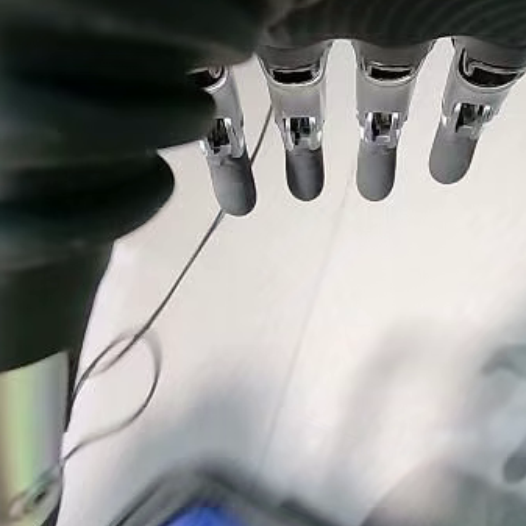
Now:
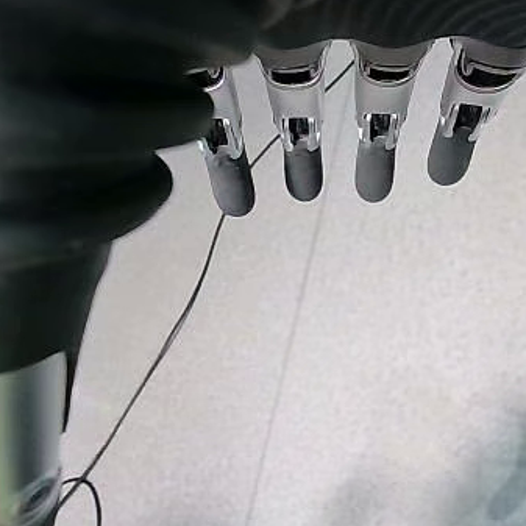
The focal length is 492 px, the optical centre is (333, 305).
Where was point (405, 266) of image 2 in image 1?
hidden
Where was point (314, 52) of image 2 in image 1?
on the gripper
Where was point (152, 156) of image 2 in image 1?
on the gripper
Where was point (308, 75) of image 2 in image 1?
on the gripper
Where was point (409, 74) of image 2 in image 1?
on the gripper
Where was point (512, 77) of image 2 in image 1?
on the gripper
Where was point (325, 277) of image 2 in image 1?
hidden
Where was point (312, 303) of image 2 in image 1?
hidden
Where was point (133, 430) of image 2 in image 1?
[187, 288]
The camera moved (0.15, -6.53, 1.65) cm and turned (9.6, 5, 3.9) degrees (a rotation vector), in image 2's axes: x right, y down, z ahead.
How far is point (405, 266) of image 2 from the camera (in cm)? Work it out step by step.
Same point in image 1: hidden, so can't triangulate
Depth ≈ 58.7 cm
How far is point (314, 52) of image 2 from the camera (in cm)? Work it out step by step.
Same point in image 1: it moves with the camera, so can't triangulate
Depth ≈ 10.1 cm
